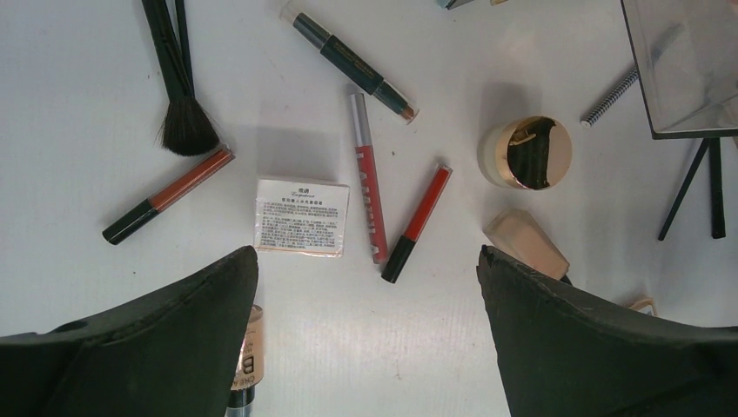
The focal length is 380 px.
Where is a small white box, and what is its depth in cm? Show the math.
Pixel: (300, 206)
Opposite edges: (255, 212), (345, 221)
Apparent span = sqrt((345 - 255)^2 + (221 - 212)^2) = 90 px
Real span ≈ 5.6 cm
Depth = focal length * real span / apparent span = 380 * 5.6 / 90 = 23.6 cm
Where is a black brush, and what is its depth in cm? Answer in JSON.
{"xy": [191, 139], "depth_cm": 25.6}
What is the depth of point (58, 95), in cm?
25.1
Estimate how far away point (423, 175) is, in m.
0.31
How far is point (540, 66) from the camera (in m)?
0.32
